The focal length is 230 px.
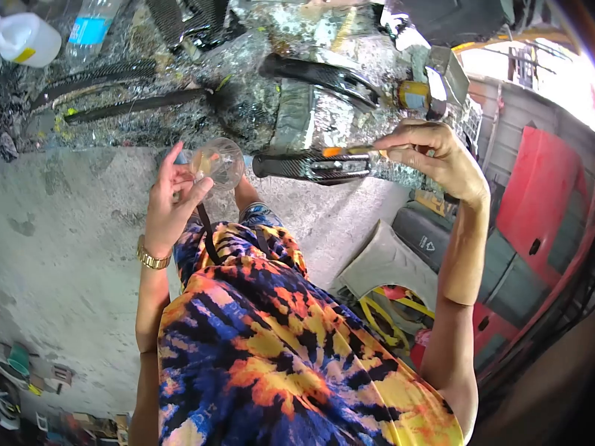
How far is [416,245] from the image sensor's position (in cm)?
201.3

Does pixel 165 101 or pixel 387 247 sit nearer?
pixel 165 101

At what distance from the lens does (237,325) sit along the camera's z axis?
0.824 feet

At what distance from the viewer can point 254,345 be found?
0.229 m

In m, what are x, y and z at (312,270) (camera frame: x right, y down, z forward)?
(0.141, 0.424, 2.009)

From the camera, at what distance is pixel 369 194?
190.5cm

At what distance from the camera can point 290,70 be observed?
12.89 inches

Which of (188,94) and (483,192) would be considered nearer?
(483,192)

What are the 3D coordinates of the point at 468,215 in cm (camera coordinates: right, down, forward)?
(21.6, -0.8, 22.7)

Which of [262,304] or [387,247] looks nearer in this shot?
[262,304]

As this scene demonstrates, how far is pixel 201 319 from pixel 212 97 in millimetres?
408

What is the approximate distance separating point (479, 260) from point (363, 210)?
1.777 metres

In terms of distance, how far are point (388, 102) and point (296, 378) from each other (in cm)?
76.9

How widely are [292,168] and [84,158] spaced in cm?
108.4

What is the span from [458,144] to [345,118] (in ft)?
0.769

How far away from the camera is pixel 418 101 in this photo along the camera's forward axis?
0.575 meters

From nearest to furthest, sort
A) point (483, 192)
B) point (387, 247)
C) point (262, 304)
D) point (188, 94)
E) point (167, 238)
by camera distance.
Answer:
point (483, 192)
point (167, 238)
point (262, 304)
point (188, 94)
point (387, 247)

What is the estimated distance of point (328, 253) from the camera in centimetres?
197.8

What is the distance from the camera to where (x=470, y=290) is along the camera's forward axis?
26.5 centimetres

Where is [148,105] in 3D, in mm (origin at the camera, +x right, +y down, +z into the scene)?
(-274, -225, 322)

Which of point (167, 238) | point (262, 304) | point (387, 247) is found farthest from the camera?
point (387, 247)

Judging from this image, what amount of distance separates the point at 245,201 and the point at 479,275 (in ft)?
2.766

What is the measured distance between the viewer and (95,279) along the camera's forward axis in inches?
36.60
